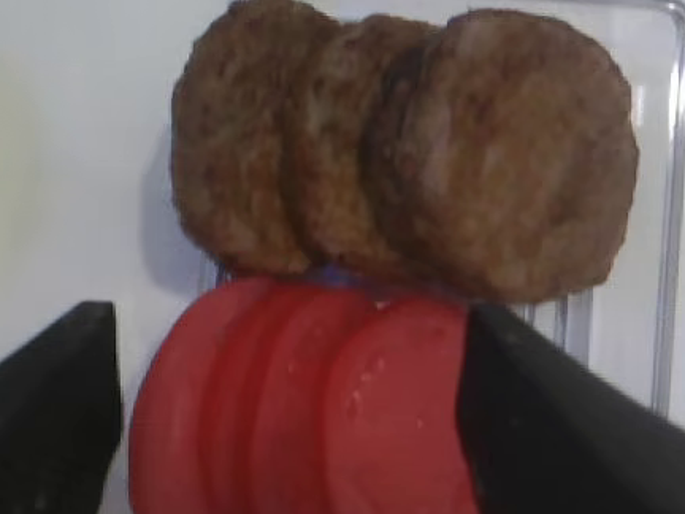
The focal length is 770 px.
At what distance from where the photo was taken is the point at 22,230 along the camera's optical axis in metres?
0.27

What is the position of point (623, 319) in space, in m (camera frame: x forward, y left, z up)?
(0.279, -0.097, -0.021)

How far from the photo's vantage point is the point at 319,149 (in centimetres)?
21.9

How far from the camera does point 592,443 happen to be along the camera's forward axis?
0.08 meters

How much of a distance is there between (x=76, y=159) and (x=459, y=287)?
0.476 feet

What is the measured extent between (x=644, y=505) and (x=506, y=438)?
0.119 ft

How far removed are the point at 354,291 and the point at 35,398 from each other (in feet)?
0.53

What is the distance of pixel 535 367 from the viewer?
0.10 meters

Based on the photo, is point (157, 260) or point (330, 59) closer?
point (330, 59)

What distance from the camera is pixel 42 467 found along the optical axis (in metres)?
0.09

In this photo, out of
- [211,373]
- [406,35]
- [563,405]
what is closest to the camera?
[563,405]

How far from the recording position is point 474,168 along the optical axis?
21.8 centimetres

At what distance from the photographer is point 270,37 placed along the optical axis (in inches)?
8.28

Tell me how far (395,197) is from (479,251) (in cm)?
2.8

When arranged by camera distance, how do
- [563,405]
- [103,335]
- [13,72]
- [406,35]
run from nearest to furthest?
[563,405]
[103,335]
[406,35]
[13,72]

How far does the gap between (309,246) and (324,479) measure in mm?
66

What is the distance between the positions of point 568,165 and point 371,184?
6.1 cm

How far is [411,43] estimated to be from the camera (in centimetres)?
23.4

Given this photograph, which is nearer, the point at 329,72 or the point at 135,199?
the point at 329,72

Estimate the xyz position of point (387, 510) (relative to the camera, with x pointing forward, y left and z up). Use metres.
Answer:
(0.237, -0.013, -0.074)

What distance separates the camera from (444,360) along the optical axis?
0.830ft

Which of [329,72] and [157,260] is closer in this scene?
[329,72]

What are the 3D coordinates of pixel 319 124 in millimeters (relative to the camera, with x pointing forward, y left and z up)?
(219, 7, 38)
